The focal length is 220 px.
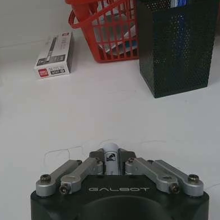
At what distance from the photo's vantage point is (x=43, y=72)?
37.1 centimetres

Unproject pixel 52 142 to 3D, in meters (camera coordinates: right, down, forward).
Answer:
(-0.068, 0.038, 0.258)

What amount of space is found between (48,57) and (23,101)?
9.7cm

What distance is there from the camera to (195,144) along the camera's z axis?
0.23m

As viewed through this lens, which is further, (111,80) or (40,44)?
(40,44)

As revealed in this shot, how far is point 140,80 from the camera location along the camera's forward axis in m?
0.33

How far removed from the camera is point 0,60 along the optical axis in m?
0.47

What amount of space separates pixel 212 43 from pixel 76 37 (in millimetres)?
322

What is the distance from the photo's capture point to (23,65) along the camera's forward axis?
1.414 feet

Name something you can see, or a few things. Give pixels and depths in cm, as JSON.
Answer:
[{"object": "small white-capped pen", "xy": [112, 161], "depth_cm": 19.3}]

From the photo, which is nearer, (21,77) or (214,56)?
(214,56)

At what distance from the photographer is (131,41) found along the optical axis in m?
0.35

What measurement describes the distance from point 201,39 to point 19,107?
0.851 ft

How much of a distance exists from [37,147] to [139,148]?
4.66 inches

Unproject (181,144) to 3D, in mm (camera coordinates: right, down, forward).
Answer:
(73, 35, 229)

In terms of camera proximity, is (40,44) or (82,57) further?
(40,44)

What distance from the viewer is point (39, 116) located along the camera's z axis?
0.982 feet

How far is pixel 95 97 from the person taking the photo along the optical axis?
314 millimetres
